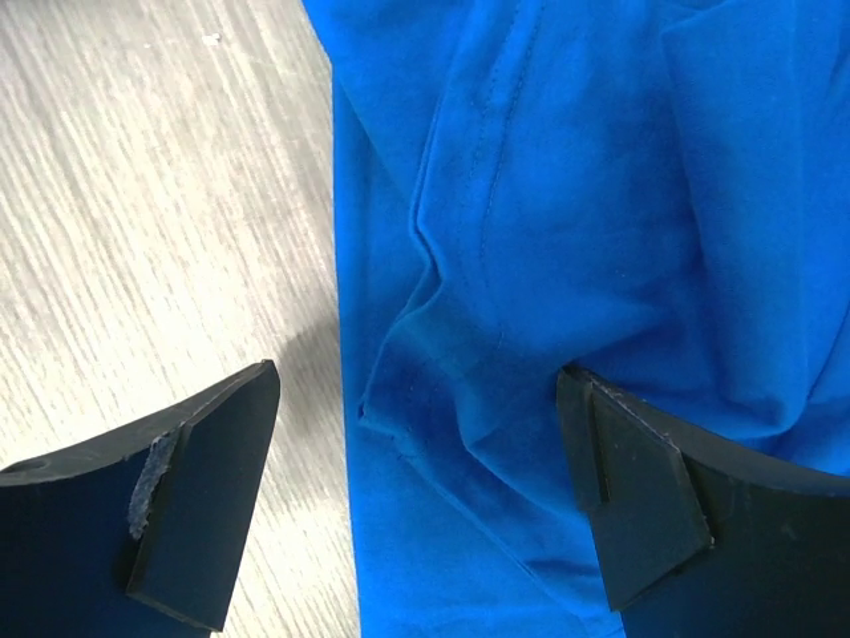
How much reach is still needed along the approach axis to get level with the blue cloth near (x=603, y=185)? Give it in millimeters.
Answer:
33
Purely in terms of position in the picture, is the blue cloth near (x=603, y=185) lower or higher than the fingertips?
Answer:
higher
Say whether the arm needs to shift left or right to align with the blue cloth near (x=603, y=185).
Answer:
right
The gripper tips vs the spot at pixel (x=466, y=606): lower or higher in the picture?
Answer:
higher
